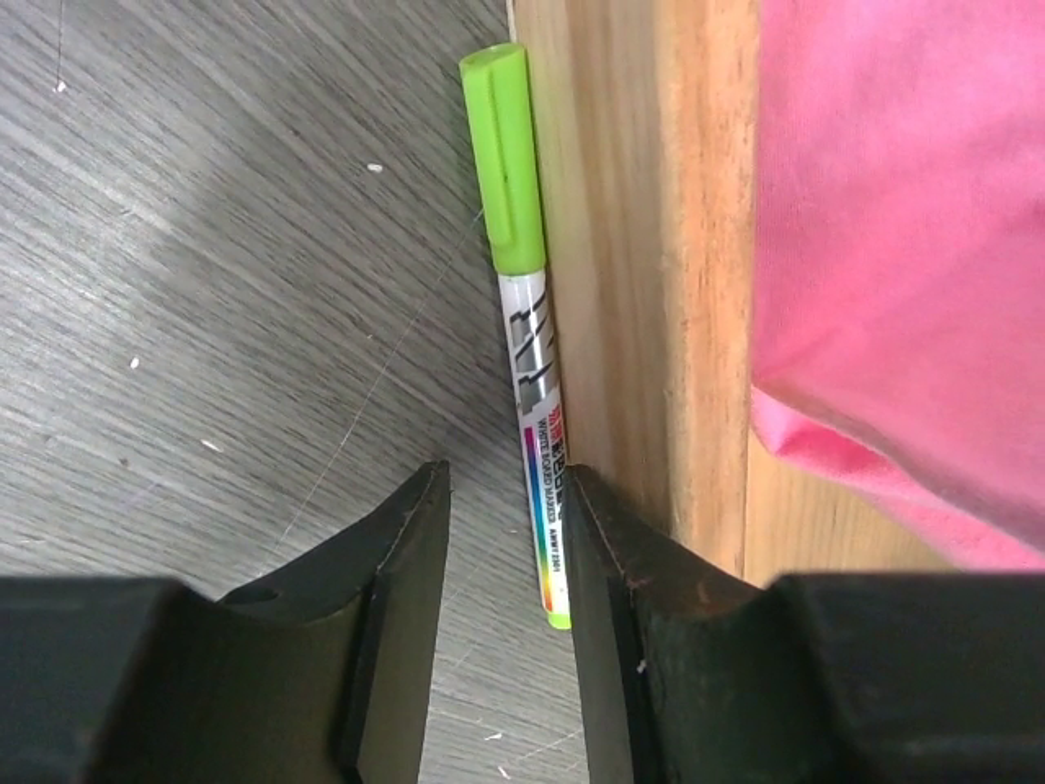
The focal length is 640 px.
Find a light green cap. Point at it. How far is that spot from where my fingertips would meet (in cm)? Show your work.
Where the fingertips would meet: at (504, 476), depth: about 14.9 cm
Light green cap: at (495, 80), depth: about 11.3 cm
Forward = object depth - fingertip depth = 11.3 - 14.9 = -3.6 cm
Right of the fingertips: about -0.1 cm
Down from the fingertips: about -7.4 cm
Distance = sqrt(forward^2 + right^2 + down^2) = sqrt((-3.6)^2 + (-0.1)^2 + (-7.4)^2) = 8.2 cm
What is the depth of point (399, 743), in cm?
8.2
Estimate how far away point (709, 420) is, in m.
0.107
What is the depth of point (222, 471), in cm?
13.3
